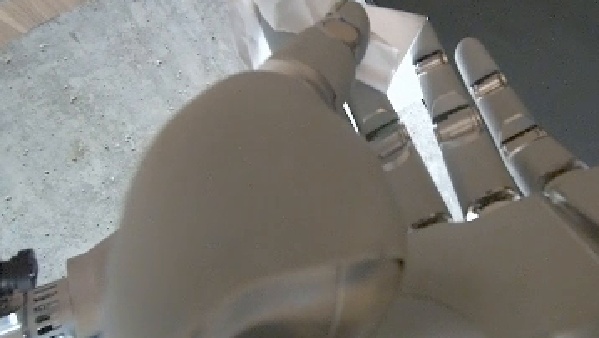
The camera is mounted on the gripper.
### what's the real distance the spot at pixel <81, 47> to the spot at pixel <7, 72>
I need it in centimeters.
10.8 centimeters

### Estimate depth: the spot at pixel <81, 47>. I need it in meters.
0.753 meters

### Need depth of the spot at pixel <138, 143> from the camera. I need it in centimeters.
82.2 centimeters

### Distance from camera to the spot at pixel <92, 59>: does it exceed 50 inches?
no

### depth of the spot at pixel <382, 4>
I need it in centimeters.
80.0 centimeters

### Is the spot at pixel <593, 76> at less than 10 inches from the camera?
no

